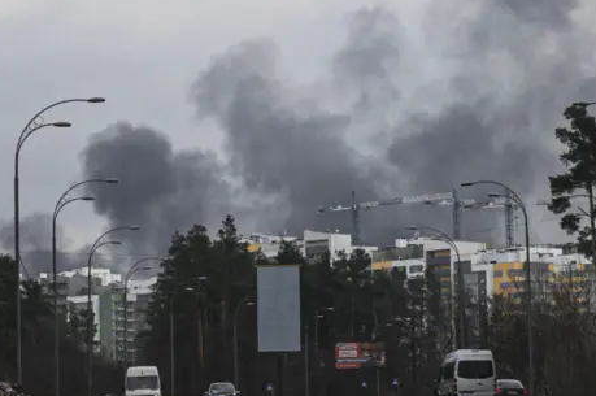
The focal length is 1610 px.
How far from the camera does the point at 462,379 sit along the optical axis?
208ft

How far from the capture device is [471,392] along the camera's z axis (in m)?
63.0

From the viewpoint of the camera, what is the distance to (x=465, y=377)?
63482 millimetres

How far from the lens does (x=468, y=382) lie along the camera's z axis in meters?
63.3

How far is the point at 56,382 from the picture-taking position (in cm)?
7704

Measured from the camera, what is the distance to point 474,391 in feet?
207

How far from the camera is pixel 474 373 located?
2503 inches

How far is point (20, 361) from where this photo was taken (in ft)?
199

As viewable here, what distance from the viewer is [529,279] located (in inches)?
2663
